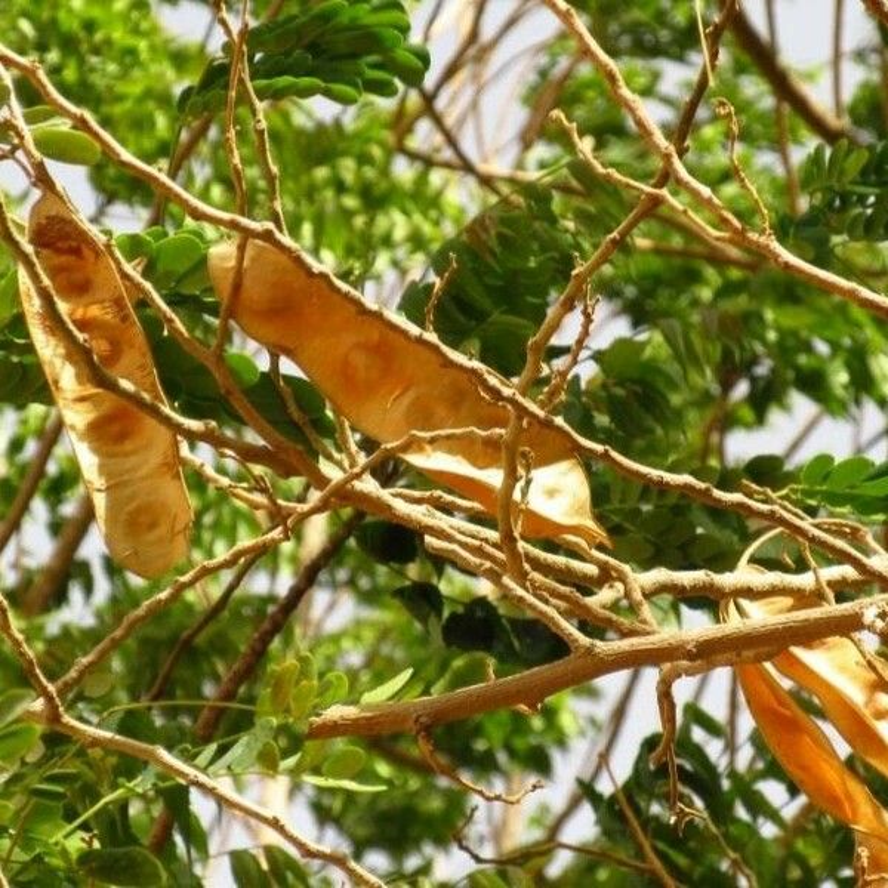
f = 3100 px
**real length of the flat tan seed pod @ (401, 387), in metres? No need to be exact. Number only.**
0.2

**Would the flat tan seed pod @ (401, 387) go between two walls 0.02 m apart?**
no

